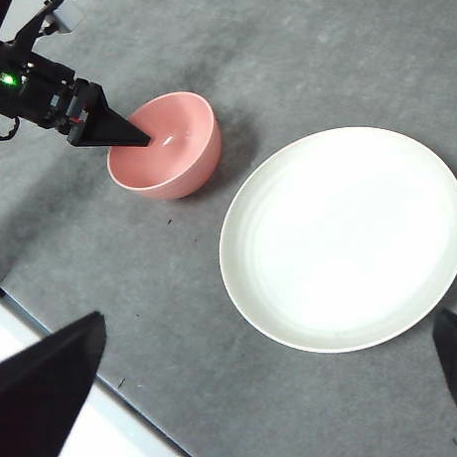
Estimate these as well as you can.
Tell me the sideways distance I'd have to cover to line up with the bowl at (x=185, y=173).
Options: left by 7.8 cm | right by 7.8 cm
left by 7.8 cm

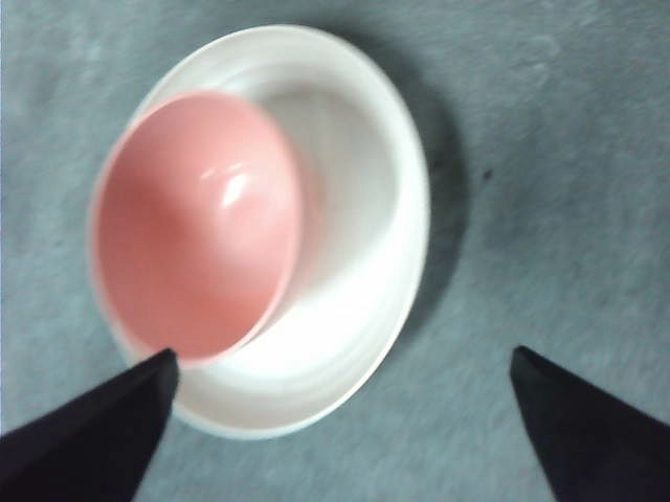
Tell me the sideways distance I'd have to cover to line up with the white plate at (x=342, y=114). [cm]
Left by 0.1 cm.

